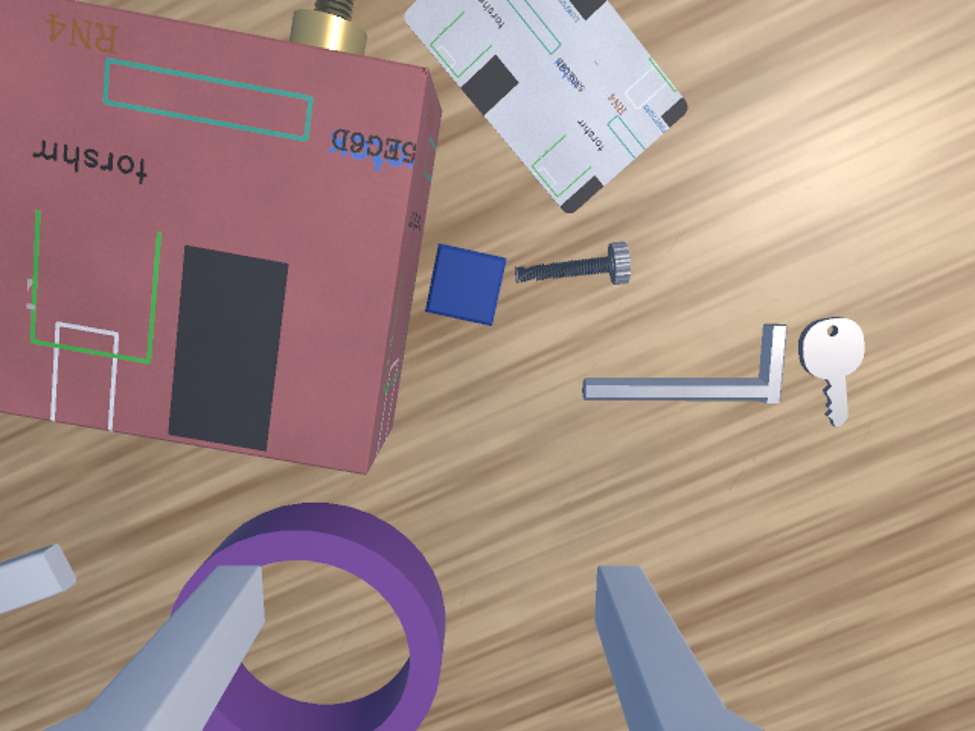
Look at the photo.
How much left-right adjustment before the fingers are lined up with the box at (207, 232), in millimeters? My estimate is 63 mm left.
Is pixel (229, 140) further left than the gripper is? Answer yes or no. yes
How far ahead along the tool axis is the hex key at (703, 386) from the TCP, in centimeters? Around 9.3 cm to go.
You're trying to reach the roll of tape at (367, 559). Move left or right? Left, judging by the image.
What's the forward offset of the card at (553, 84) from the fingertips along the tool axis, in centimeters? Roughly 10.0 cm ahead of the tips.
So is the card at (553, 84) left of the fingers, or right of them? Right, no doubt.
